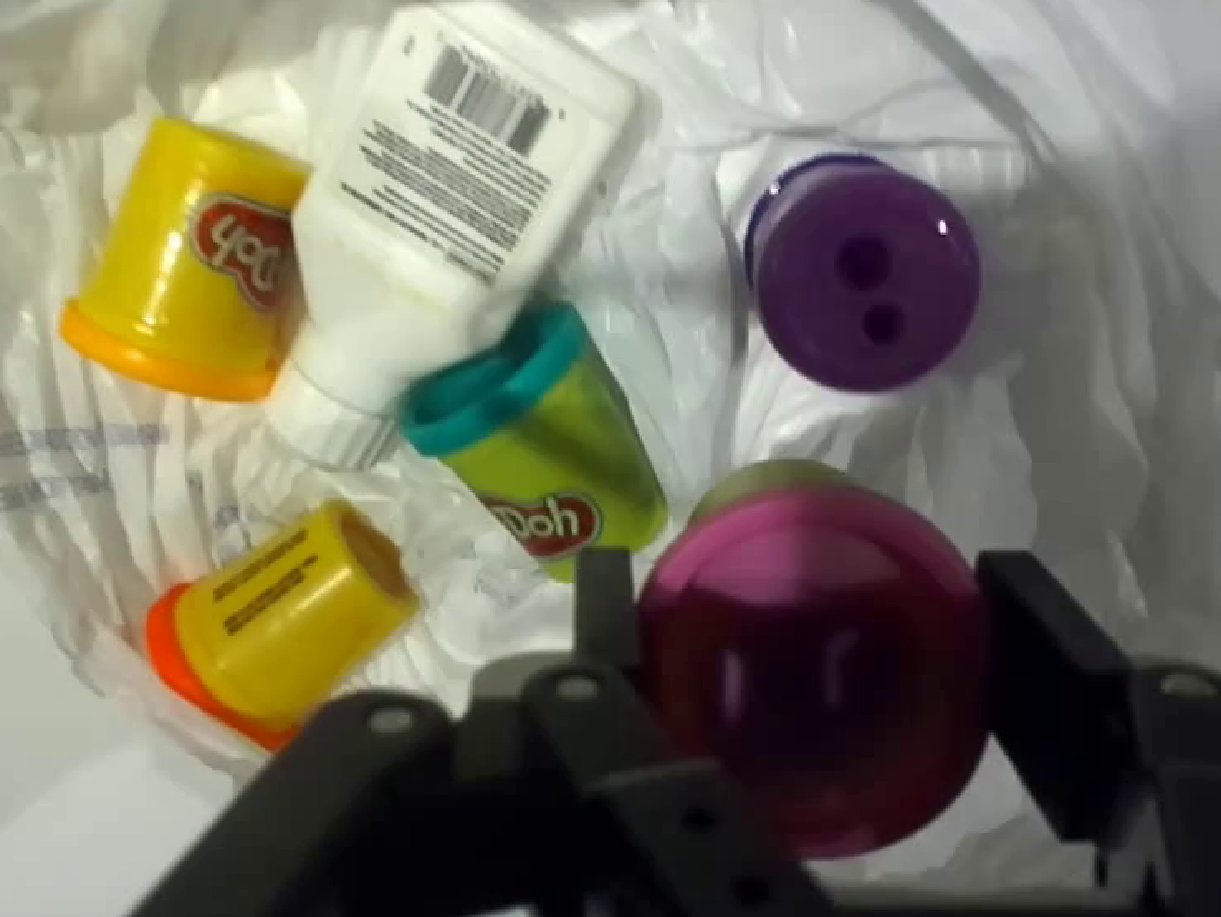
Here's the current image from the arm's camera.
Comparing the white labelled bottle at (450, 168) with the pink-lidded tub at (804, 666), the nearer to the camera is the pink-lidded tub.
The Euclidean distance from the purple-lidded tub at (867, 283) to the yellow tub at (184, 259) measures 151 mm.
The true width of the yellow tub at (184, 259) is 43 mm.
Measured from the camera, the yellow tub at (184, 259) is 275 mm away.
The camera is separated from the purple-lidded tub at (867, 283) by 248 mm.
